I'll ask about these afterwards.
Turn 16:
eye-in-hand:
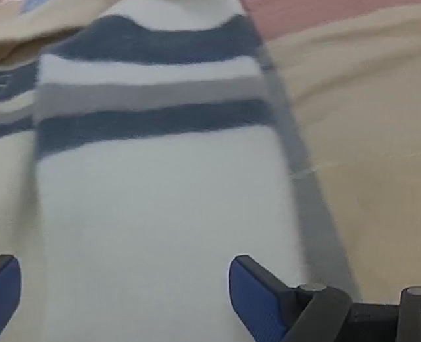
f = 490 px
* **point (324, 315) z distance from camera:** 3.4 inches
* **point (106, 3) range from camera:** 19.2 inches
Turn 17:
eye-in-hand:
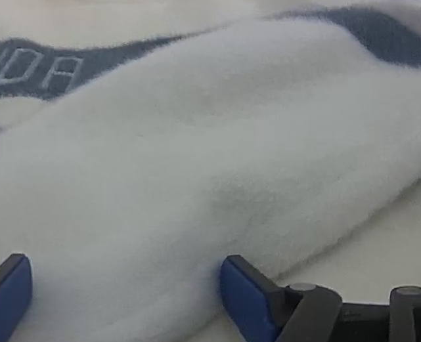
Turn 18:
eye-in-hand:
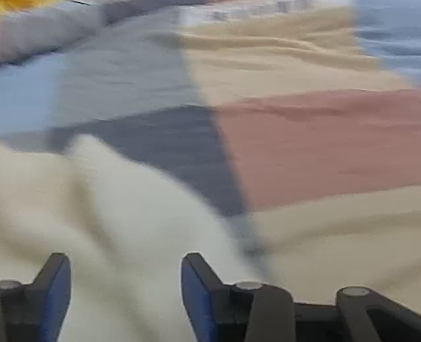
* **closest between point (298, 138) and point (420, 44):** point (298, 138)
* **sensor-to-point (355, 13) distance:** 25.2 inches
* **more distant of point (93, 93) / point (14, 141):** point (93, 93)
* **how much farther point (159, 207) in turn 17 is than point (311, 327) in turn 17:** 3.6 inches
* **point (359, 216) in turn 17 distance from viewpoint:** 6.8 inches
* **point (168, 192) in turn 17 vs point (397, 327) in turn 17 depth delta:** 3.9 inches
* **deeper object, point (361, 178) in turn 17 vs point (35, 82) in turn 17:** point (35, 82) in turn 17
